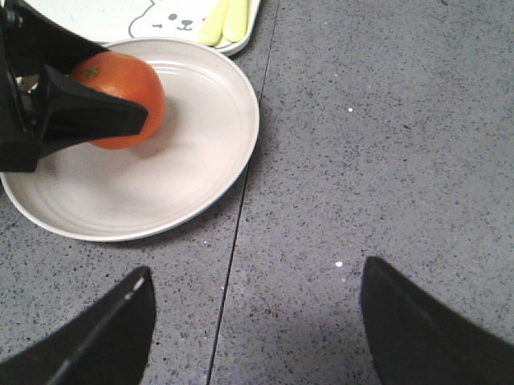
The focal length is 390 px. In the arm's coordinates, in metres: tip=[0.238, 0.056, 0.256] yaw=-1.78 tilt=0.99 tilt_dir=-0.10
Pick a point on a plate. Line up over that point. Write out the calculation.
Plate: at (185, 184)
Where the gripper would land: (301, 373)
Offset right in the picture ≈ -0.074 m
Offset up in the picture ≈ 0.132 m
Picture right, in the arm's axes = (cos(yaw), sin(yaw)) = (cos(-1.78), sin(-1.78)) = (-0.208, -0.978)
Picture up, in the arm's axes = (-sin(yaw), cos(yaw)) = (0.978, -0.208)
Move = offset right × picture right + offset up × picture up = -0.074 × (-0.208, -0.978) + 0.132 × (0.978, -0.208) = (0.144, 0.045) m
Goal = tip + move = (0.238, 0.056) + (0.144, 0.045) = (0.382, 0.101) m
Length of the move = √(0.144² + 0.045²) = 0.151 m
Lined up to begin with (within 0.02 m)? 0.151 ≥ 0.02, so no
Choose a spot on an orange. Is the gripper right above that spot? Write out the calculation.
Orange: at (129, 91)
Where the gripper would land: (301, 373)
Offset right in the picture ≈ -0.098 m
Offset up in the picture ≈ 0.174 m
Picture right, in the arm's axes = (cos(yaw), sin(yaw)) = (cos(-1.78), sin(-1.78)) = (-0.208, -0.978)
Picture up, in the arm's axes = (-sin(yaw), cos(yaw)) = (0.978, -0.208)
Move = offset right × picture right + offset up × picture up = -0.098 × (-0.208, -0.978) + 0.174 × (0.978, -0.208) = (0.191, 0.060) m
Goal = tip + move = (0.238, 0.056) + (0.191, 0.060) = (0.429, 0.116) m
Length of the move = √(0.191² + 0.060²) = 0.200 m
Lined up (within 0.02 m)? 0.200 ≥ 0.02, so no
